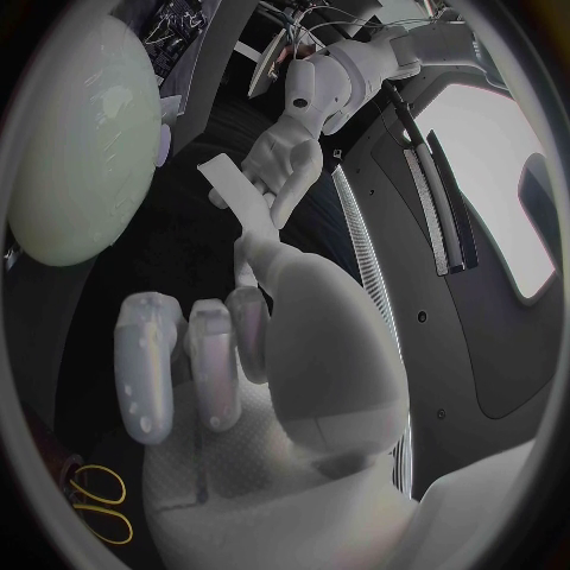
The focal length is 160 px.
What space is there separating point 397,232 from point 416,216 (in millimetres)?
244

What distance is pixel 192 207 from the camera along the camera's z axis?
2.438 feet

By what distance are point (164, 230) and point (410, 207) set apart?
204.5cm

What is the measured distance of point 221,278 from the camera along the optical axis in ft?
2.35

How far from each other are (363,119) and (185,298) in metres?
3.27

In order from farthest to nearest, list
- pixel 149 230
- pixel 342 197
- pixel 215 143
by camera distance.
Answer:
pixel 342 197
pixel 215 143
pixel 149 230

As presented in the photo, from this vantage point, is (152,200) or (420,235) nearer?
(152,200)

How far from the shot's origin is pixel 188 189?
759 millimetres

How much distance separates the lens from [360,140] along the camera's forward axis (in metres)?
2.17

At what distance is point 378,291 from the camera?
1400 mm

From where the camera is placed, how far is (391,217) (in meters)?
1.46

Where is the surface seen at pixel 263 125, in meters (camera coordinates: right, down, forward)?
(-0.251, -1.807, 1.828)

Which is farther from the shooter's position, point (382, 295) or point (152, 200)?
point (382, 295)

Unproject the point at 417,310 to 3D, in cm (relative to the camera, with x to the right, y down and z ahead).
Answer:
(115.1, 17.5, 104.9)

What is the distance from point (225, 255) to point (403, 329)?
144.4 centimetres

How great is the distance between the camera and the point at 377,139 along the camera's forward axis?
1.84m

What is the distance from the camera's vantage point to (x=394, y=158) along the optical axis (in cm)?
151.9

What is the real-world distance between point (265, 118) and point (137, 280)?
2.68 meters

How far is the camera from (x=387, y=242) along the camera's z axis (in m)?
1.45

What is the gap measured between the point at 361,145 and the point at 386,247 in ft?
5.71

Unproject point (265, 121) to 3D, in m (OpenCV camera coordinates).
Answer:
(-0.234, -1.989, 1.949)

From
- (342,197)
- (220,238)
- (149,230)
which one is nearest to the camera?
(149,230)

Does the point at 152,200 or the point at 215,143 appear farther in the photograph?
the point at 215,143
